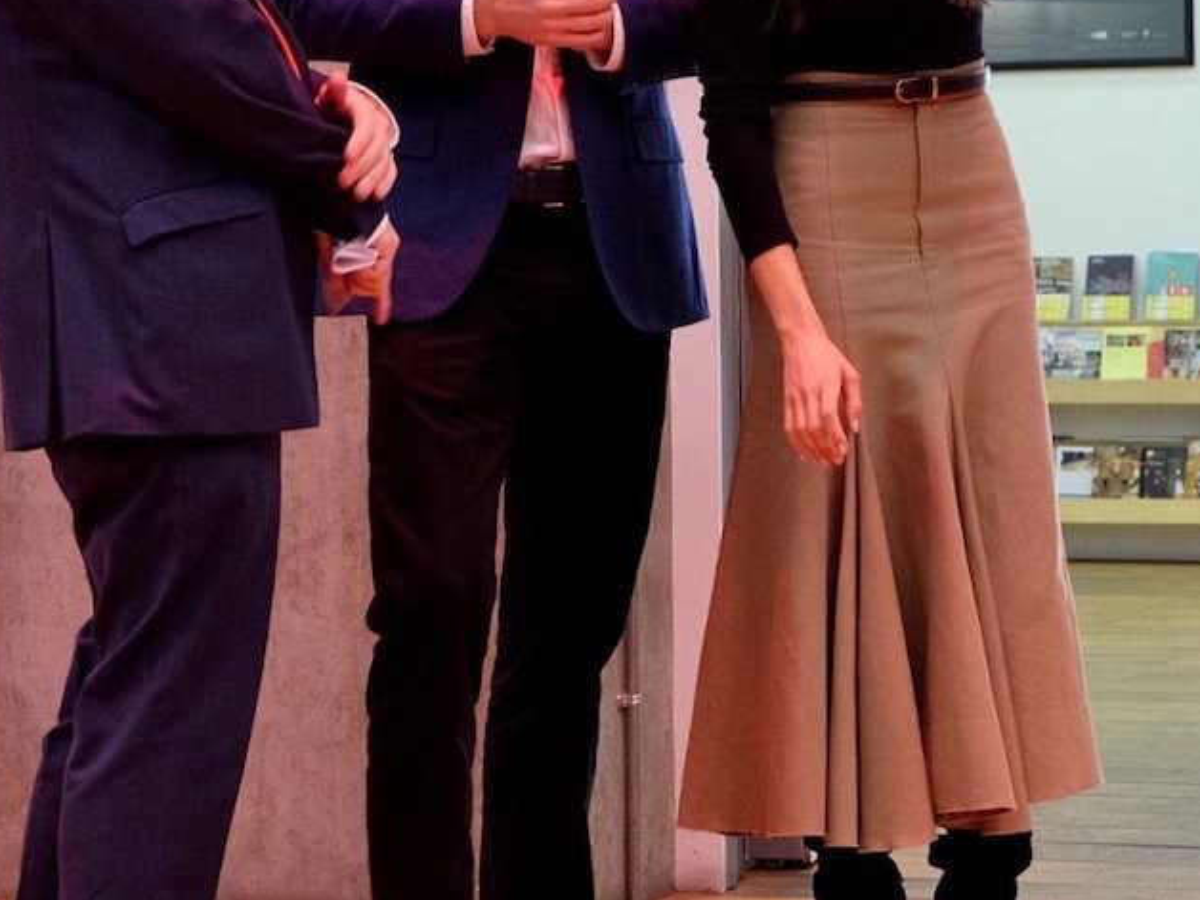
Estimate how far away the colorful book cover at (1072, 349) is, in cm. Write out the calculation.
Endpoints: (1040, 341), (1103, 341)
True size: about 19.6 cm
Size in pixels = 1103 - 1040 = 63 px
Focal length: about 2770 px
Depth = focal length * true size / size in pixels = 2770 * 19.6 / 63 = 861.8 cm
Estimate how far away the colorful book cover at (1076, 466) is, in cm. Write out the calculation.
Endpoints: (1075, 442), (1075, 498)
True size: about 17.5 cm
Size in pixels = 498 - 442 = 56 px
Depth = focal length * true size / size in pixels = 2770 * 17.5 / 56 = 865.6 cm
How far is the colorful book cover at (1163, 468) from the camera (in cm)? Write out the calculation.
Endpoints: (1163, 444), (1163, 498)
True size: about 16.5 cm
Size in pixels = 498 - 444 = 54 px
Depth = focal length * true size / size in pixels = 2770 * 16.5 / 54 = 846.4 cm
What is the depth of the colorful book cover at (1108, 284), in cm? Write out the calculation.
Endpoints: (1108, 254), (1108, 323)
True size: about 21.6 cm
Size in pixels = 323 - 254 = 69 px
Depth = focal length * true size / size in pixels = 2770 * 21.6 / 69 = 867.1 cm
